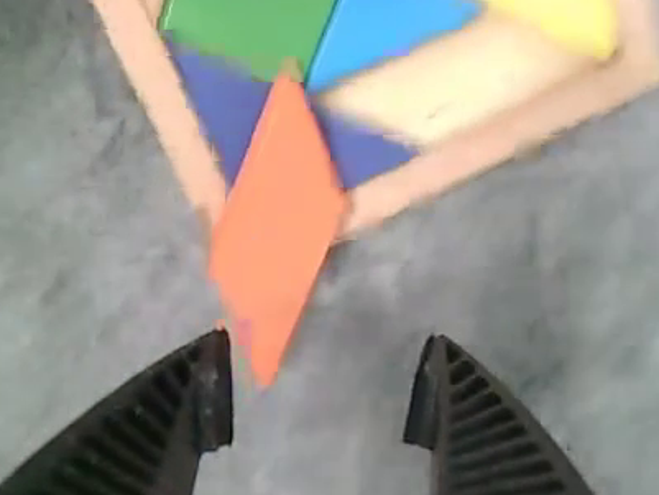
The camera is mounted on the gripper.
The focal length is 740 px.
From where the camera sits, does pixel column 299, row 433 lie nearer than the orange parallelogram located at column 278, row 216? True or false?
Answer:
False.
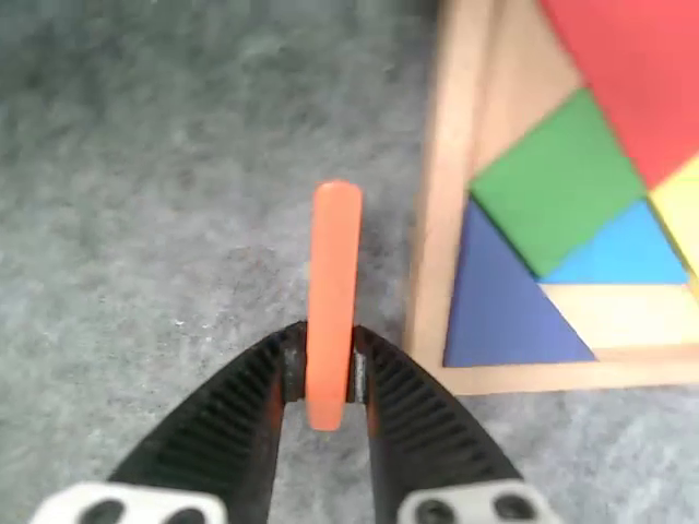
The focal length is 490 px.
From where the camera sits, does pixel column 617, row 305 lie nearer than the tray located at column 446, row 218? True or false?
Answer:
False.
